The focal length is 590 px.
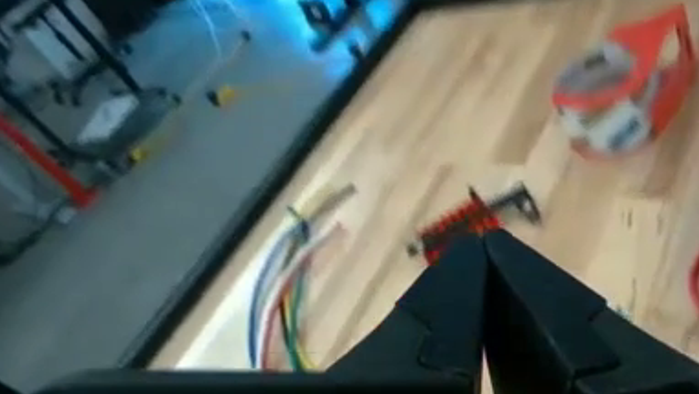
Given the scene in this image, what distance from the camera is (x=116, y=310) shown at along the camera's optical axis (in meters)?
2.387

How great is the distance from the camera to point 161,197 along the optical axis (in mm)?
2900

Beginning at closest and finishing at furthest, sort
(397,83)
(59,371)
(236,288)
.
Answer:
(236,288), (397,83), (59,371)

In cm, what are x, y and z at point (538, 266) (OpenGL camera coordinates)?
(2.8, -1.0, -8.5)

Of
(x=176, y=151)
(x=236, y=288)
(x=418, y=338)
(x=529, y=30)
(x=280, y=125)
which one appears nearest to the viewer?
(x=418, y=338)

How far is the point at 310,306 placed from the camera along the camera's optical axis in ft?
1.693

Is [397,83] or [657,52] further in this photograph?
[397,83]

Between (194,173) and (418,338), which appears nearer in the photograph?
(418,338)

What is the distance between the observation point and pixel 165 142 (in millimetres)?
3363

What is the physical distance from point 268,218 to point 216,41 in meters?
3.800

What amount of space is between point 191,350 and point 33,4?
11.744 ft

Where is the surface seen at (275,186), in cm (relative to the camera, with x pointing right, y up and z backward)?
(-7.9, 1.3, -66.5)

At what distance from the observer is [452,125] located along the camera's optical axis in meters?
0.594

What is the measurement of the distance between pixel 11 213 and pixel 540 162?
3611mm

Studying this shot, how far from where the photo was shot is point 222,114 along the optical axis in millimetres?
3254

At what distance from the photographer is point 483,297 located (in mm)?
80

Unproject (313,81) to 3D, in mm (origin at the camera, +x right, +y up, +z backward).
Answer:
(-172, 581, -2985)

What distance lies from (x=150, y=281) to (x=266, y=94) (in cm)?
119.1

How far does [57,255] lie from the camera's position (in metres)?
2.998

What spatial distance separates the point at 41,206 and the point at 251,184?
1.470 m

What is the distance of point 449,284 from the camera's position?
3.17 inches

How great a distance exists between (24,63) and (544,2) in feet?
13.110

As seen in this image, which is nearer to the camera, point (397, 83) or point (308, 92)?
point (397, 83)
